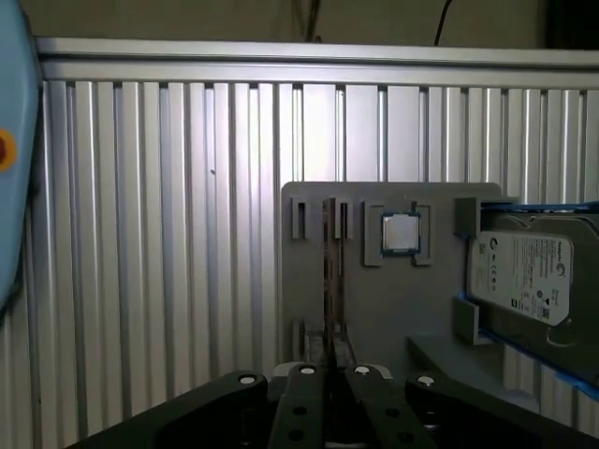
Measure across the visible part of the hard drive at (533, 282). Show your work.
Real size ≈ 10.2 cm
Endpoints: (533, 210), (533, 355)
Size in the image = 355 − 210 = 145 px
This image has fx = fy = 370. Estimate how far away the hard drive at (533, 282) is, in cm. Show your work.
Distance from the camera = focal length × real size / size in the image = 370 × 10.2 / 145 = 26.0 cm
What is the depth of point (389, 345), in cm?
34.1
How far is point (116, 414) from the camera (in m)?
0.332
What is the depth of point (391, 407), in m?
0.088
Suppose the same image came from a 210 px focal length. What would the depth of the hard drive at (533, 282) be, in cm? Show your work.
Distance from the camera = focal length × real size / size in the image = 210 × 10.2 / 145 = 14.8 cm
